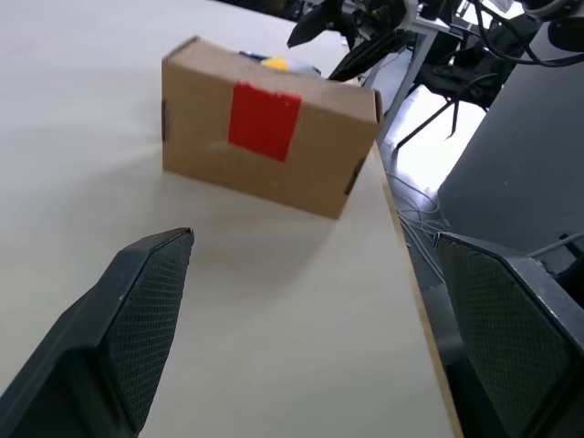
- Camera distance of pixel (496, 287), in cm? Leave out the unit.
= 7.3
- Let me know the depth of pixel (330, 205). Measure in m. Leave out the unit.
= 0.266
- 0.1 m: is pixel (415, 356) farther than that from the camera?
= yes
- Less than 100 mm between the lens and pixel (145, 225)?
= no
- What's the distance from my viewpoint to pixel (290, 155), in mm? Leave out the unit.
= 247
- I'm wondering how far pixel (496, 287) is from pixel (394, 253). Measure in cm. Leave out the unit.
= 18.4
